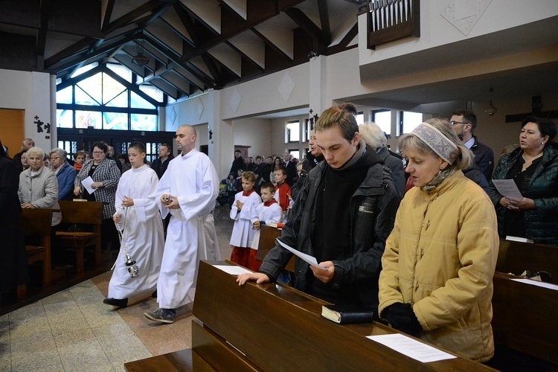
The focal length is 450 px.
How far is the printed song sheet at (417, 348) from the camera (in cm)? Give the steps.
Opposite edges: (366, 336), (456, 357)
Actual span ≈ 25.6 cm
Span in the image = sqrt((456 - 366)^2 + (357 - 336)^2) = 92 px
Depth = focal length * actual span / span in the image = 450 * 25.6 / 92 = 125.2 cm
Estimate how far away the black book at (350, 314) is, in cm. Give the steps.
Opposite edges: (321, 313), (373, 319)
Actual span ≈ 16.9 cm
Span in the image = sqrt((373 - 321)^2 + (319 - 313)^2) = 52 px
Depth = focal length * actual span / span in the image = 450 * 16.9 / 52 = 146.2 cm
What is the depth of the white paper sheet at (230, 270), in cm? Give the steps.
Opposite edges: (212, 265), (252, 272)
Actual span ≈ 20.4 cm
Span in the image = sqrt((252 - 212)^2 + (272 - 265)^2) = 41 px
Depth = focal length * actual span / span in the image = 450 * 20.4 / 41 = 223.9 cm
